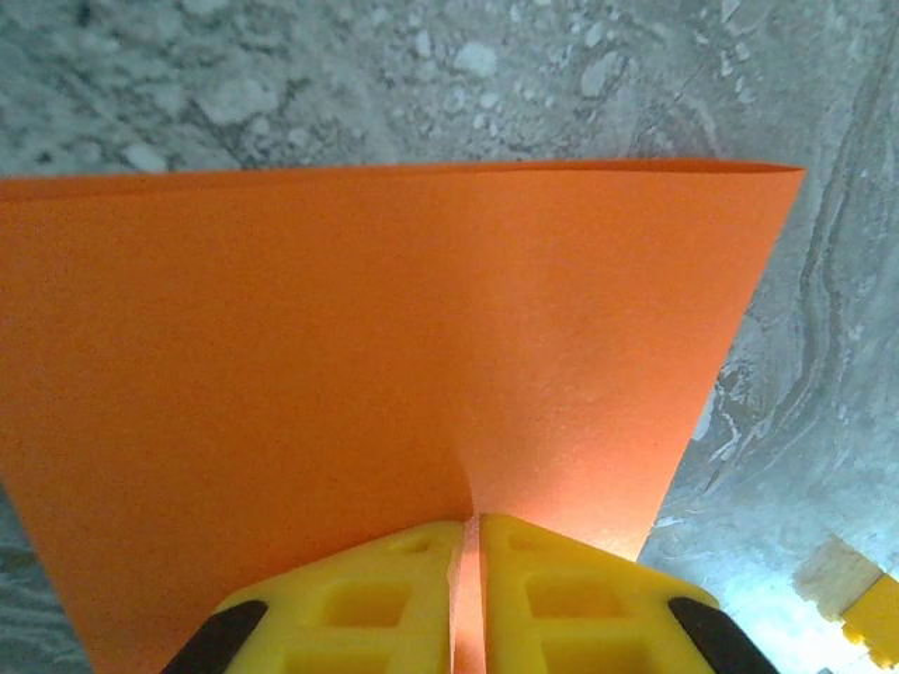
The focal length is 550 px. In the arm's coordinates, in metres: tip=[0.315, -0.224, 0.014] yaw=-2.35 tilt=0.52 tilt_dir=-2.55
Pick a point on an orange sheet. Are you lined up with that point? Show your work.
Orange sheet: pixel (270, 371)
Going straight down, the gripper lands at: (462, 543)
Offset right in the picture ≈ -0.024 m
Offset up in the picture ≈ 0.045 m
Picture right, in the arm's axes = (cos(yaw), sin(yaw)) = (cos(-2.35), sin(-2.35)) = (-0.703, -0.711)
Picture up, in the arm's axes = (-sin(yaw), cos(yaw)) = (0.711, -0.703)
Move = offset right * picture right + offset up * picture up = -0.024 * (-0.703, -0.711) + 0.045 * (0.711, -0.703) = (0.049, -0.015) m
Target = tip + move = (0.315, -0.224) + (0.049, -0.015) = (0.364, -0.239) m
Distance to move = sqrt(0.049^2 + (-0.015)^2) = 0.051 m
Lined up (within 0.02 m)? 0.051 >= 0.02, so no
